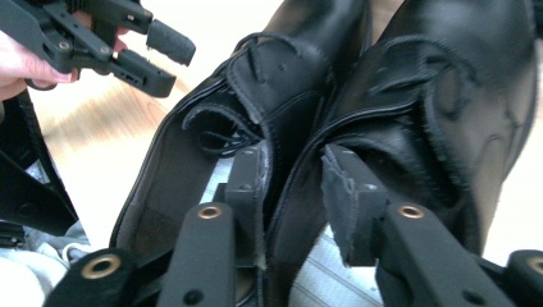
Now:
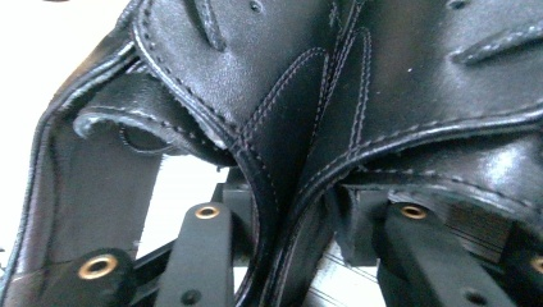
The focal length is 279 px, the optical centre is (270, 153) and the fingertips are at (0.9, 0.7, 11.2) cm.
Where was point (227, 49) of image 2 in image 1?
[265, 82]
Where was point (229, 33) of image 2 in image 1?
[267, 76]
